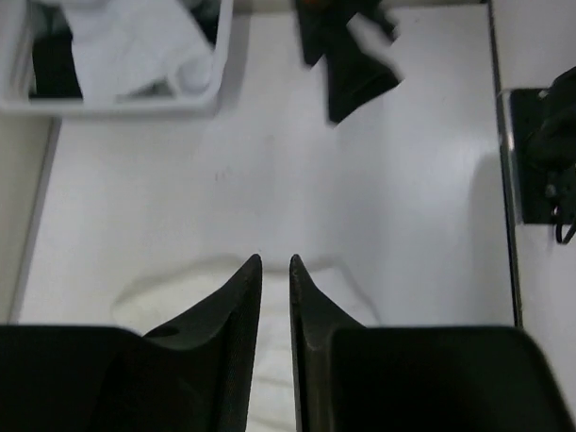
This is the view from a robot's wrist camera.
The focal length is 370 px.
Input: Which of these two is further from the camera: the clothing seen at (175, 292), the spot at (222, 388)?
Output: The clothing seen at (175, 292)
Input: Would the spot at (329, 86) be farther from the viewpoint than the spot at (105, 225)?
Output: No
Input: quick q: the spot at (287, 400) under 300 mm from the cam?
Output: No
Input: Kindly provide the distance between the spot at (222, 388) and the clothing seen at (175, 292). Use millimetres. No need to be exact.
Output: 508 mm
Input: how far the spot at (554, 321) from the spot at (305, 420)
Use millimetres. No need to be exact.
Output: 519 mm
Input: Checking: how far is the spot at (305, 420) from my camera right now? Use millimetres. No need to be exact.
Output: 65 mm
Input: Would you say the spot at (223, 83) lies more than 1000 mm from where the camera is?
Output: No
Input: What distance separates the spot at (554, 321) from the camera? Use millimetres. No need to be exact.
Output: 455 mm
